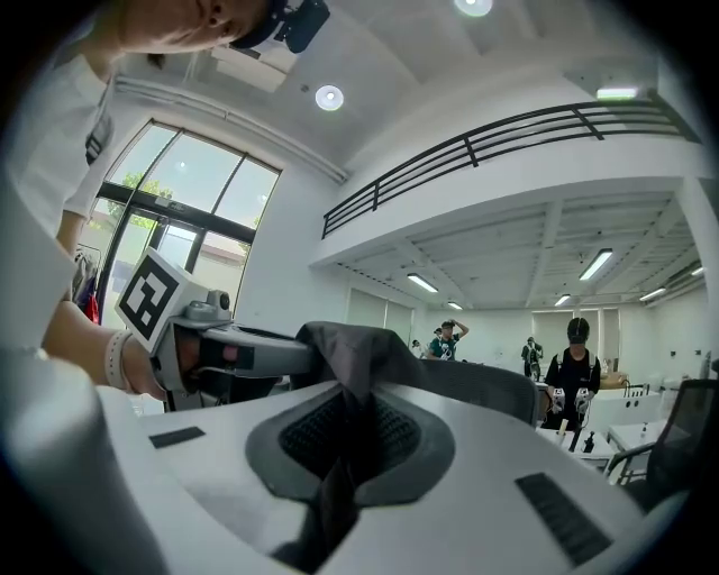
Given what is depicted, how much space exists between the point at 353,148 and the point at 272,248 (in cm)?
264.4

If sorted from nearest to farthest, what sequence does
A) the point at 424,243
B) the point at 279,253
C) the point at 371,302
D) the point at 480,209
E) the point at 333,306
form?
the point at 480,209, the point at 424,243, the point at 279,253, the point at 333,306, the point at 371,302

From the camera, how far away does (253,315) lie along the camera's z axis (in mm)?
2610

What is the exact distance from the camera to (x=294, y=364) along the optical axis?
138 mm

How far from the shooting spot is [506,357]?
12.677 ft

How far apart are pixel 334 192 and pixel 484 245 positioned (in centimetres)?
342.6

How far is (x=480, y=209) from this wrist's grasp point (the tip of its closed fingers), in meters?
1.73

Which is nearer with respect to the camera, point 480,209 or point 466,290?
point 480,209

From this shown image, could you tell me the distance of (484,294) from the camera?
159.66 inches

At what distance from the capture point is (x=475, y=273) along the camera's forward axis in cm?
301.2

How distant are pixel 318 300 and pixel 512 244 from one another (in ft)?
11.61

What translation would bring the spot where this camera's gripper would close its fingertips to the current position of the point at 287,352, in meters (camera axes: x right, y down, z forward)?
(-0.056, -0.002, 0.028)

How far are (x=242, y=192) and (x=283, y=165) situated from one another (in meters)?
1.07

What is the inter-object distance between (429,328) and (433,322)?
0.23 meters

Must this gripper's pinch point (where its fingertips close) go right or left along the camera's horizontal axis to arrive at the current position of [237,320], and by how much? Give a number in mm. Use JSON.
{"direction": "left", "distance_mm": 2042}

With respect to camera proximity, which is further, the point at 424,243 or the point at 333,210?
the point at 333,210

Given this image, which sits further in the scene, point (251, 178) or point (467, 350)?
point (467, 350)

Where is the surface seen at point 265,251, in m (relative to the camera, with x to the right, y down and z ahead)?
(-1.724, -0.768, 2.788)

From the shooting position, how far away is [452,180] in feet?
4.50

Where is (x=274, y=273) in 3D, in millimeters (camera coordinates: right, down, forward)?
(-1567, -362, 2876)

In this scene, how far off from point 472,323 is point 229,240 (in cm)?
671.3

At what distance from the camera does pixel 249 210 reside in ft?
9.03

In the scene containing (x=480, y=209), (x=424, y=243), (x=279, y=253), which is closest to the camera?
(x=480, y=209)

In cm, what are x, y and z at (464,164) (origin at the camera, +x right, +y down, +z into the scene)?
(116.3, -144.7, 145.0)

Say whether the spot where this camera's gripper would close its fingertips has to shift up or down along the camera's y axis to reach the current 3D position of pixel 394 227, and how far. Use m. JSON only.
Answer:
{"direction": "up", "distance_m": 0.799}

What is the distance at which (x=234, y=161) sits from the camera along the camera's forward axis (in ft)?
8.14

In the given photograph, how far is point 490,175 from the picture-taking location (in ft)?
3.57
